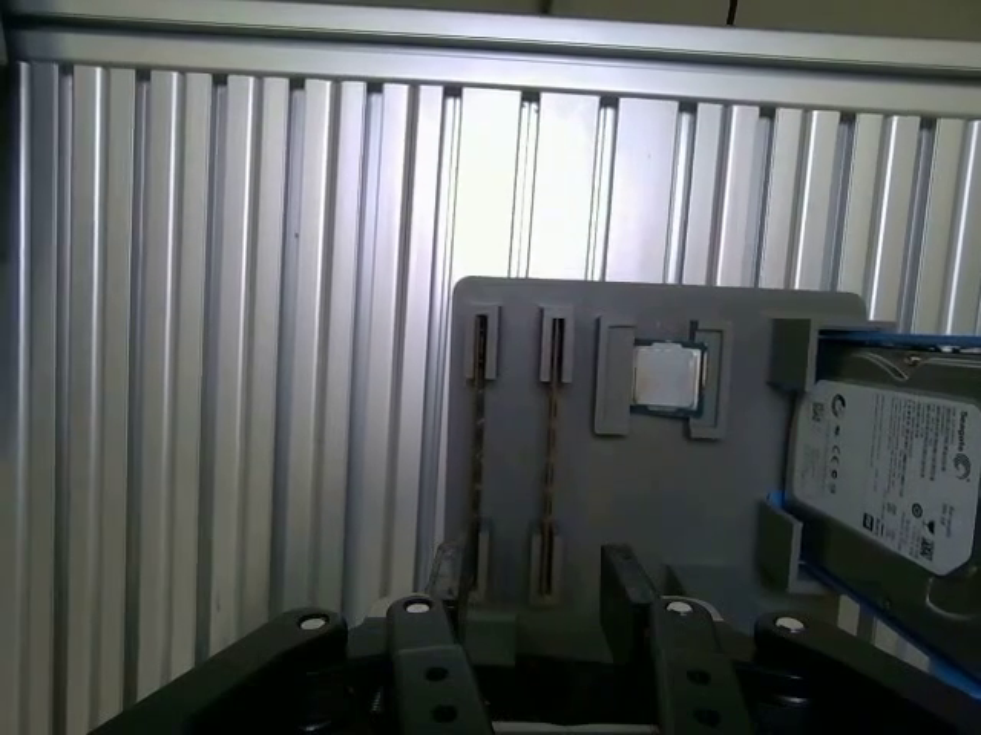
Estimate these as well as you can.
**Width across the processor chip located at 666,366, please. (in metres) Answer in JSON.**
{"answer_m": 0.032}

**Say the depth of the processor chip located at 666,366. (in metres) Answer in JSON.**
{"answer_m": 0.294}

